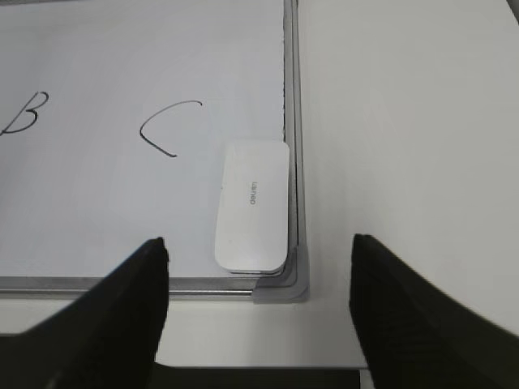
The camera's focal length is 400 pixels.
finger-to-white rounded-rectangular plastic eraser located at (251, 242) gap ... 0.22 m
